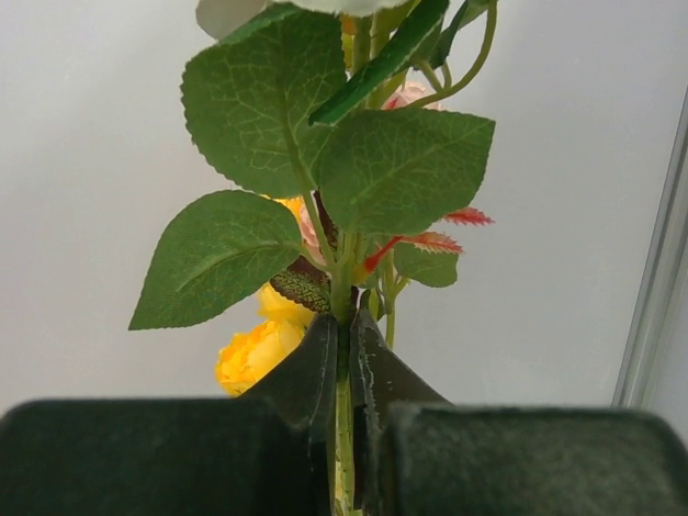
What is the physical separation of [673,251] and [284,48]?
57.6 cm

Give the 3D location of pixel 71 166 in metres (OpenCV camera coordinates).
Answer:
(-0.247, -0.083, 0.430)

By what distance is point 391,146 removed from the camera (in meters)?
0.101

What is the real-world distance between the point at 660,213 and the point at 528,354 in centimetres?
22.1

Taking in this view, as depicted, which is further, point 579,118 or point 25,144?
point 579,118

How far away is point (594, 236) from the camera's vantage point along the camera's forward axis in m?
0.533

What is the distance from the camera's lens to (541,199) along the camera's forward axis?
50.4 cm

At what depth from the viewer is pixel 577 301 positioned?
570 millimetres

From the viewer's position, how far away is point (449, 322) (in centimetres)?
55.7

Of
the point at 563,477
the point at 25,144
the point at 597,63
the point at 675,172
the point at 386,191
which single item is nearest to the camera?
the point at 563,477

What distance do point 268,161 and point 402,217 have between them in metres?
0.032

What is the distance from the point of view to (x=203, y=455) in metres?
0.032

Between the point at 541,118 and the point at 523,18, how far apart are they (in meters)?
0.094

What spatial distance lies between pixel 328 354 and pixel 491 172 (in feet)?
1.389

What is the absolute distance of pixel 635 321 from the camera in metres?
0.580

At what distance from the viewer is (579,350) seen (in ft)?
1.984

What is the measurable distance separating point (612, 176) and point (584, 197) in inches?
1.41

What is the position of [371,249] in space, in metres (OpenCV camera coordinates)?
(0.007, -0.002, 0.126)

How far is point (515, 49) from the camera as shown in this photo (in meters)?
0.438

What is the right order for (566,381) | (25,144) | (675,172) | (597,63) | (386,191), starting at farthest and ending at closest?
(566,381), (675,172), (597,63), (25,144), (386,191)

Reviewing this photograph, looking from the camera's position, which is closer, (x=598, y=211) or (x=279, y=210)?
(x=279, y=210)

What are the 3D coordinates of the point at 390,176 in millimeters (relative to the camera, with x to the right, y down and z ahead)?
(10, -18, 104)

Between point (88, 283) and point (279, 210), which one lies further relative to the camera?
point (88, 283)
